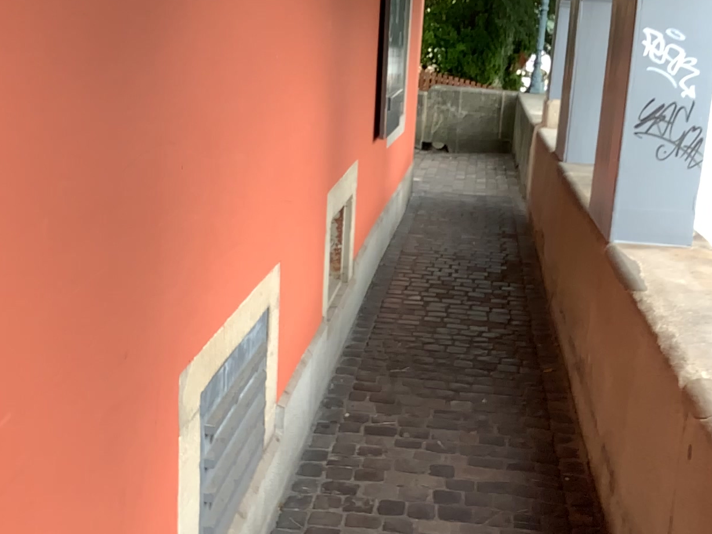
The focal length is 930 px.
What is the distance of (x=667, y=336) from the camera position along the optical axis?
2272 mm

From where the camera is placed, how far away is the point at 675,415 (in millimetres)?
1957

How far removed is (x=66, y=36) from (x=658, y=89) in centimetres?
243

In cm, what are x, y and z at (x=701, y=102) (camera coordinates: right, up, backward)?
(118, 56, -312)

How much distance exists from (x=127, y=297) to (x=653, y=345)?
54.6 inches

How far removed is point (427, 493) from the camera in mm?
2899

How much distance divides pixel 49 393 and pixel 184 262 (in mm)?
580

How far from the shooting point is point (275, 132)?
2.44m

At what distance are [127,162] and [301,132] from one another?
4.98 ft

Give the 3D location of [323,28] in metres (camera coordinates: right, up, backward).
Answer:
(-0.11, 0.80, -3.13)

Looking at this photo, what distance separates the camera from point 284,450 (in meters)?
3.01

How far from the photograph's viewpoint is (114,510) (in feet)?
4.72

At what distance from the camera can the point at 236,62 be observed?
1942mm

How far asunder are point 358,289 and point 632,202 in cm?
202

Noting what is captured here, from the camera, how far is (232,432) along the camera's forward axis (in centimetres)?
221

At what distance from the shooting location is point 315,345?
380 cm

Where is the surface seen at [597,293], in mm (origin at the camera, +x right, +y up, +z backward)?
(835, -91, -3165)
